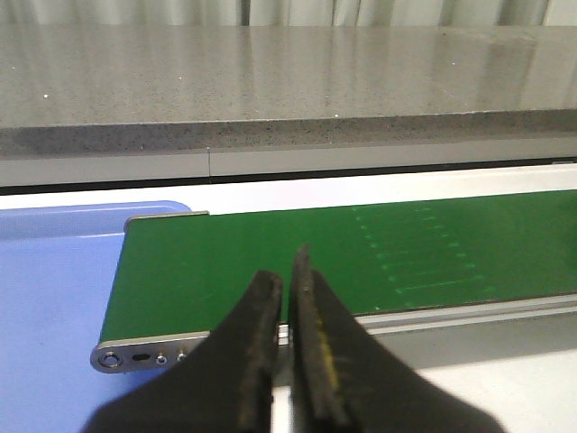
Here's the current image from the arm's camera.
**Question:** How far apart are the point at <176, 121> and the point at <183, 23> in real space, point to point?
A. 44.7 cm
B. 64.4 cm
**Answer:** B. 64.4 cm

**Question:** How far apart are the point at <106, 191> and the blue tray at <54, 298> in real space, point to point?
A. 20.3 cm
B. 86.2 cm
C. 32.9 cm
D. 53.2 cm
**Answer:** A. 20.3 cm

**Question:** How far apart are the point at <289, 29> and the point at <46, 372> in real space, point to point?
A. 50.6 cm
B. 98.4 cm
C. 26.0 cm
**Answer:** B. 98.4 cm

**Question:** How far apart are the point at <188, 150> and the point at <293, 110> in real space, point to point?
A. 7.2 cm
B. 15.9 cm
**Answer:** B. 15.9 cm

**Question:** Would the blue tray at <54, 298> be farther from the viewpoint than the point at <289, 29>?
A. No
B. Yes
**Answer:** A. No

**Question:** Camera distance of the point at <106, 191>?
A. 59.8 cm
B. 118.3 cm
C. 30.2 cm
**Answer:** A. 59.8 cm

